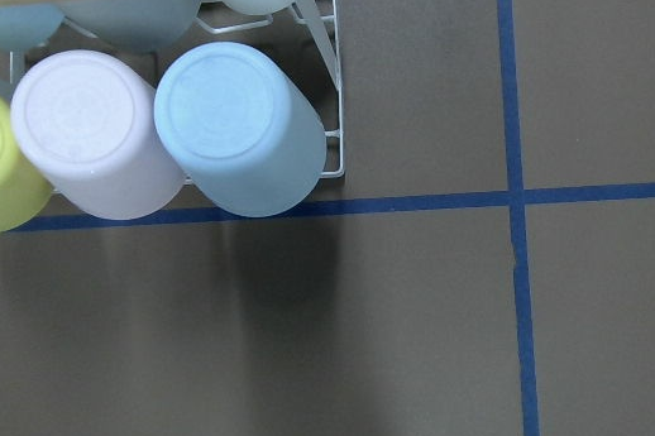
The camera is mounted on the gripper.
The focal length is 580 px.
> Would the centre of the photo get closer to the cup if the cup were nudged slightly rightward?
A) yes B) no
A)
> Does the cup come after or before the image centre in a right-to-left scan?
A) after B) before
A)
